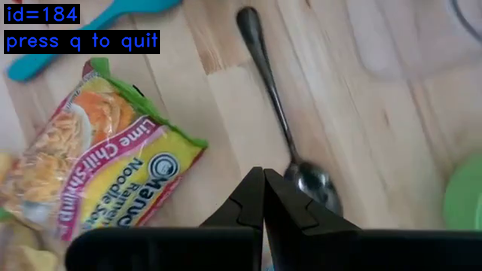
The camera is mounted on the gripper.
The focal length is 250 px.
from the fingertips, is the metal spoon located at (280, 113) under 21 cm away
yes
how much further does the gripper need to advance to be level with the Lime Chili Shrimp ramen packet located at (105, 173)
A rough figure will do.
I'd say 6 cm.
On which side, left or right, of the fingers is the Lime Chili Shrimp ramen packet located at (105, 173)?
Pretty sure it's left.
